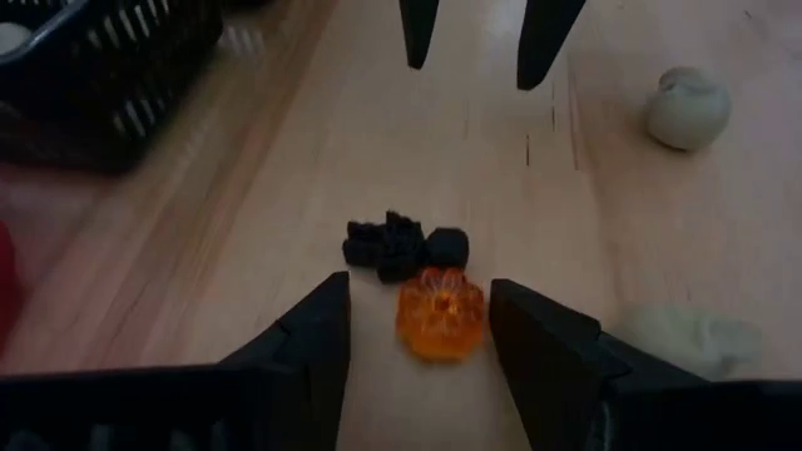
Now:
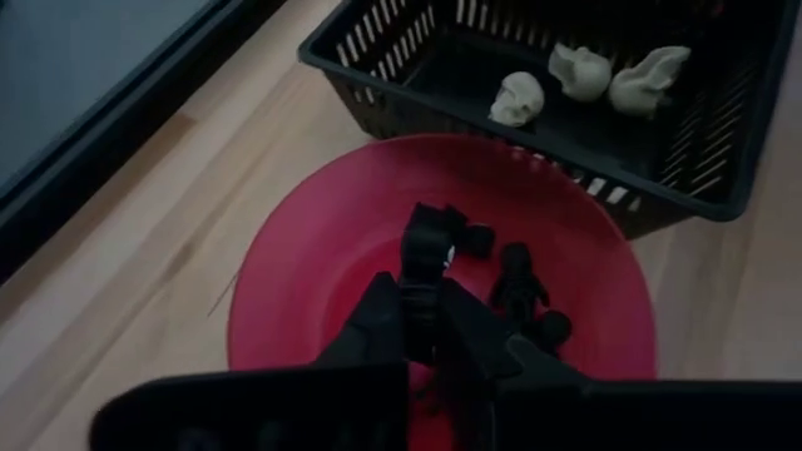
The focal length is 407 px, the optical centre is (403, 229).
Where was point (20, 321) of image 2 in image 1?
out of view
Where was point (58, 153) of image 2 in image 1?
out of view
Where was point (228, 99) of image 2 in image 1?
out of view
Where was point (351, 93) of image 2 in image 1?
out of view
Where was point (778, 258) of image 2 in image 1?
[280, 154]
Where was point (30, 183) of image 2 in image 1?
out of view
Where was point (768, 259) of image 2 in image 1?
[270, 158]
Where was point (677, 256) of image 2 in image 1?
[170, 181]
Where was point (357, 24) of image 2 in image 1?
out of view
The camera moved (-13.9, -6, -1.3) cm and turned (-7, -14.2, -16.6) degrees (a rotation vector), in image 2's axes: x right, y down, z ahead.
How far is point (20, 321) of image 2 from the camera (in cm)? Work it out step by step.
In image 1: out of view, so can't triangulate
Depth ≈ 16.2 cm
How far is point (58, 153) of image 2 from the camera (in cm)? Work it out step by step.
In image 1: out of view, so can't triangulate
Depth ≈ 18.0 cm
